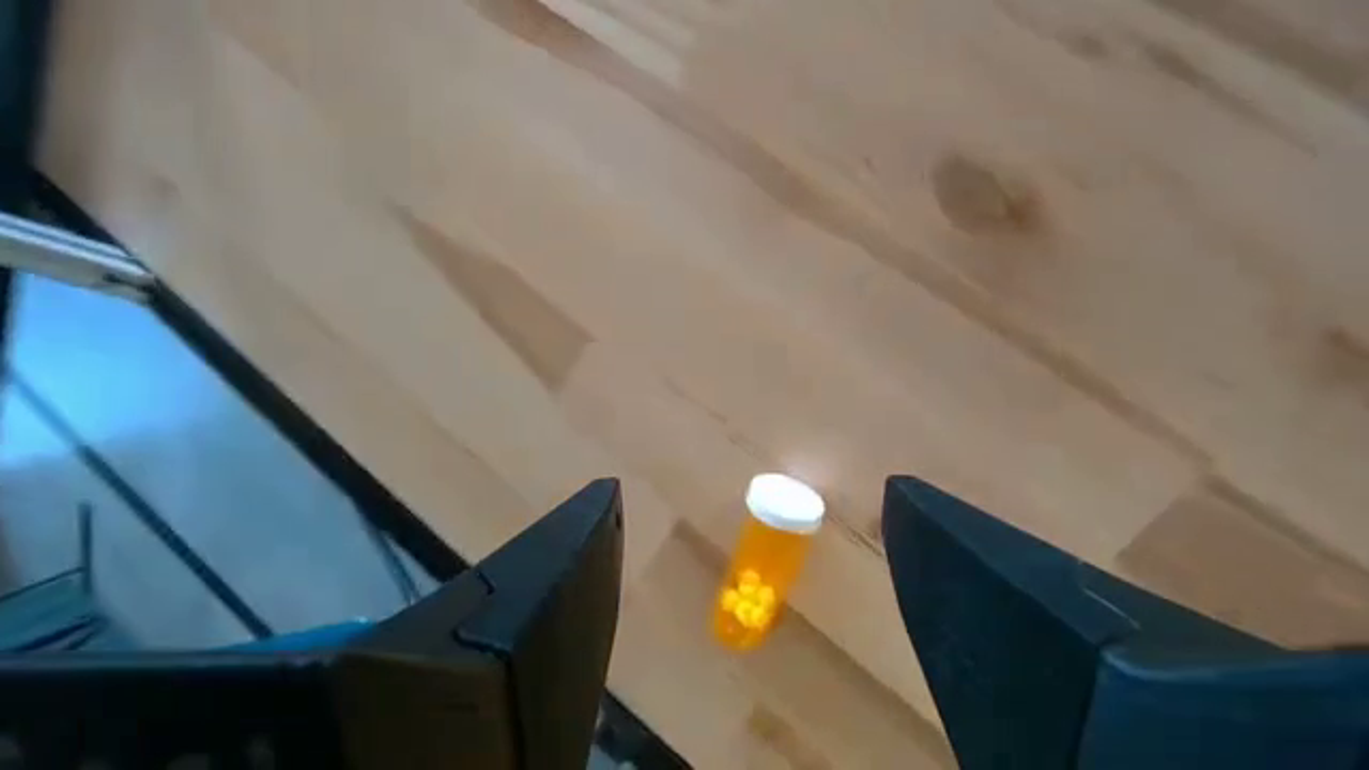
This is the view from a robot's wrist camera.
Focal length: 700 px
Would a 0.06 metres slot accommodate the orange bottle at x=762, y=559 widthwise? Yes.
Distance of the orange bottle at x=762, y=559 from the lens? ~26.3 centimetres.
